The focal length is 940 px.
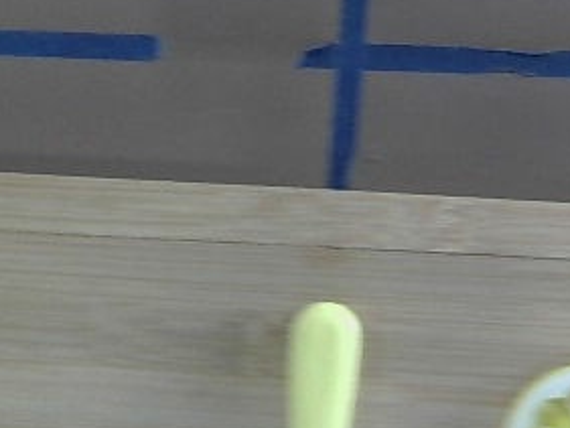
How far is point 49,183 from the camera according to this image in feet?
1.159

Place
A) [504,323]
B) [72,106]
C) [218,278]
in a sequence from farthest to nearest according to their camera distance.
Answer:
[72,106] > [218,278] > [504,323]

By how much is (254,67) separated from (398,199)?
75 mm

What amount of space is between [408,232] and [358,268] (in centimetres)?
2.2

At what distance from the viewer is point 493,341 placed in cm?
31.9

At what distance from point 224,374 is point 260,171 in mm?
73

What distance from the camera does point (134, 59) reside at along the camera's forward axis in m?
0.360

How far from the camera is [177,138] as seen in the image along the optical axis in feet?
1.175

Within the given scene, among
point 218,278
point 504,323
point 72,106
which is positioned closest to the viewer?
point 504,323

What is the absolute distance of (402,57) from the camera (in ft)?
1.105

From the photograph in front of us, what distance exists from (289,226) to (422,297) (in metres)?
0.053

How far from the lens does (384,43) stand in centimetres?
33.8

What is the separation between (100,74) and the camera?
0.363 metres

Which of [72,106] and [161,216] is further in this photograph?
[72,106]

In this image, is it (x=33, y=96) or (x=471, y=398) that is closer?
(x=471, y=398)

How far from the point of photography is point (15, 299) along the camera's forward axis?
35.8cm

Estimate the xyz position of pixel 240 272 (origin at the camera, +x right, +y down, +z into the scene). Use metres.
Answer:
(-0.015, 0.020, 0.338)

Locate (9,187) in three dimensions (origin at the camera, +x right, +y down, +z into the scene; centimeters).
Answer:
(-9.8, -1.0, 35.7)

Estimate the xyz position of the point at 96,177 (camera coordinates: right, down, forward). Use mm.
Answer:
(-70, -14, 366)

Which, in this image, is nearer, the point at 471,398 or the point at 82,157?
the point at 471,398

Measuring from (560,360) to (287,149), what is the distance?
0.123 metres

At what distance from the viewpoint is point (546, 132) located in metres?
0.327

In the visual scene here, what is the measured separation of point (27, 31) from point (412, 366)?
0.191m
